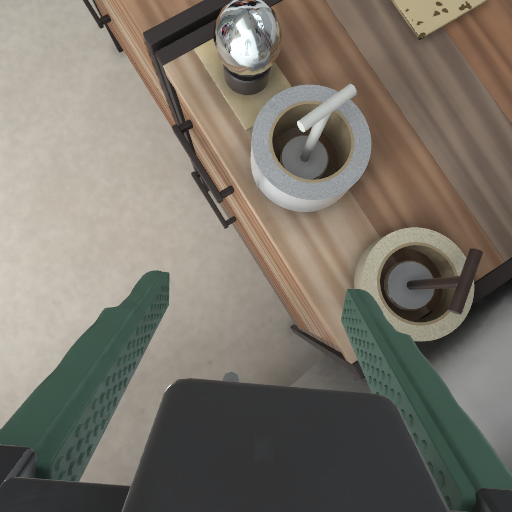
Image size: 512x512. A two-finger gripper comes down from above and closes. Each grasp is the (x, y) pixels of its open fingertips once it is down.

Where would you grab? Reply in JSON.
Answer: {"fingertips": [[441, 240], [453, 326]]}

